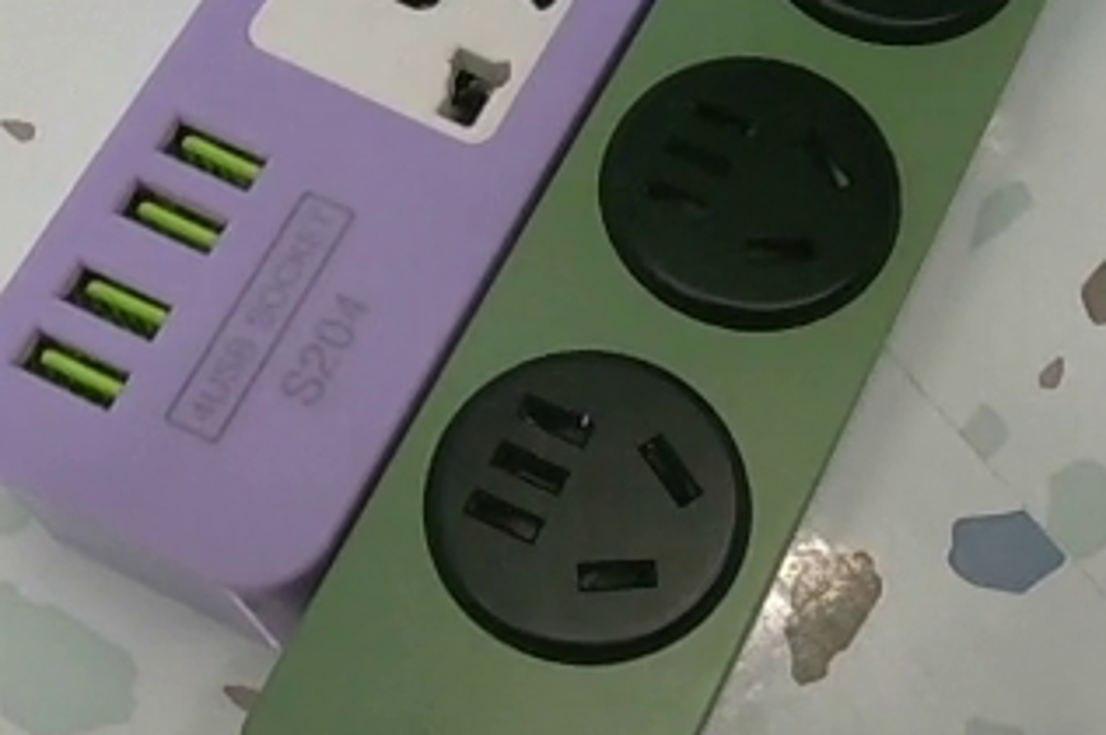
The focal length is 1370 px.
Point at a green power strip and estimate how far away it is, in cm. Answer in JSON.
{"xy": [484, 701], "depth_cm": 14.8}
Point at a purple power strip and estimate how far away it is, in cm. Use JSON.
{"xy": [222, 435], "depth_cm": 15.3}
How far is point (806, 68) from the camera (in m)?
0.169
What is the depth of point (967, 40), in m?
0.175
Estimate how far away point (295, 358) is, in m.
0.156
